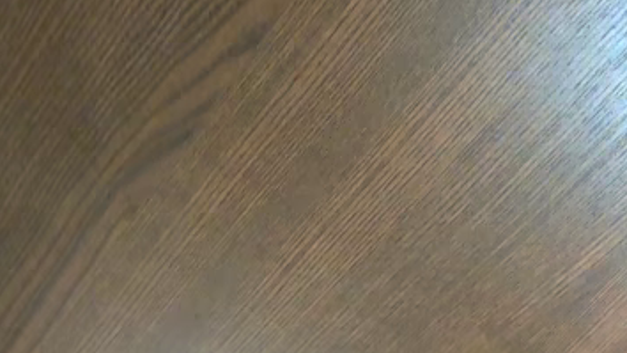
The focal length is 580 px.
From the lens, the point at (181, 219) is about 26 cm away.
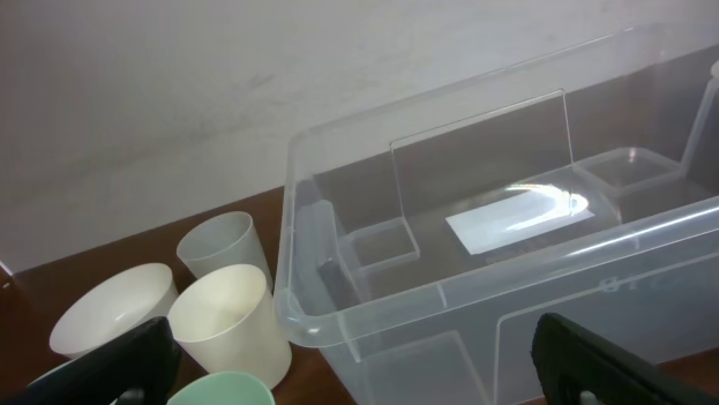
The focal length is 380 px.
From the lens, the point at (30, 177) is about 57 cm away.
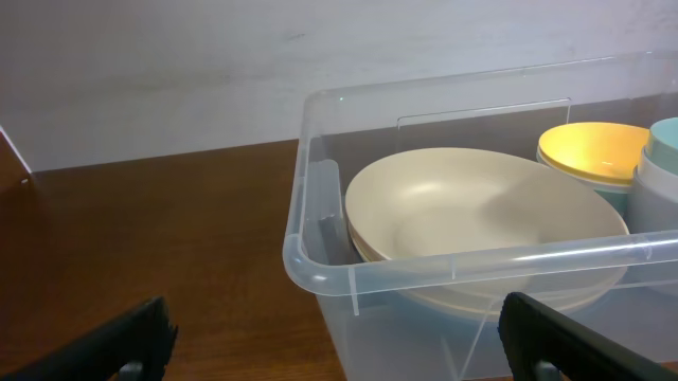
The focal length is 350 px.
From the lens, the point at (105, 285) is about 35 cm away.
